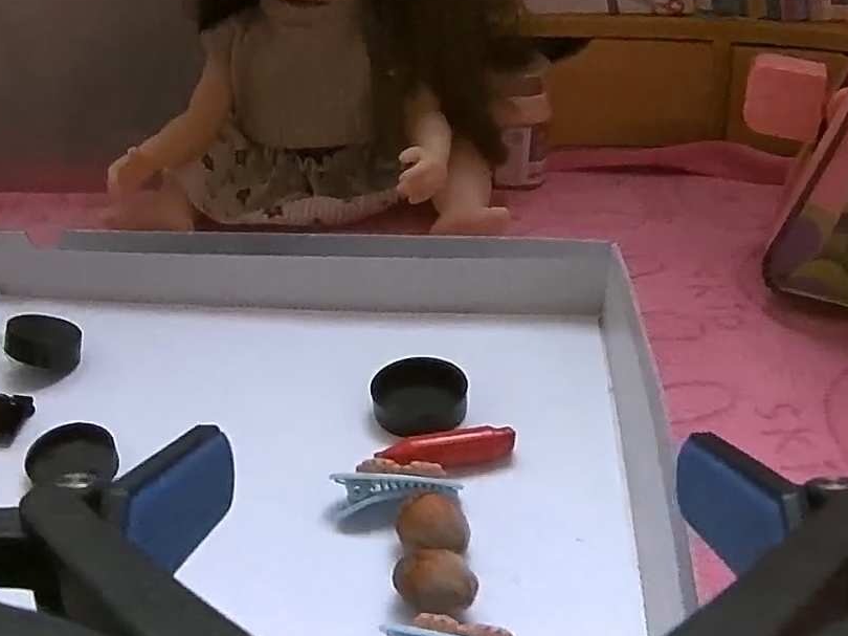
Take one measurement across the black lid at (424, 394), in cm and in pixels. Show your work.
Real size ≈ 3.4 cm
Edge pixels: (372, 402), (467, 389)
Size in pixels = √((467 - 372)² + (402 - 389)²) = 96 px
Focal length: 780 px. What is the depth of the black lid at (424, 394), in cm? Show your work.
Depth = focal length × real size / size in pixels = 780 × 3.4 / 96 = 27.6 cm
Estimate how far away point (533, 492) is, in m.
0.238
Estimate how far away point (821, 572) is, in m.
0.068
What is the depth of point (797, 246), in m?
0.319
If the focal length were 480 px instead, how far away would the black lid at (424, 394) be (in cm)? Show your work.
Depth = focal length × real size / size in pixels = 480 × 3.4 / 96 = 17.0 cm
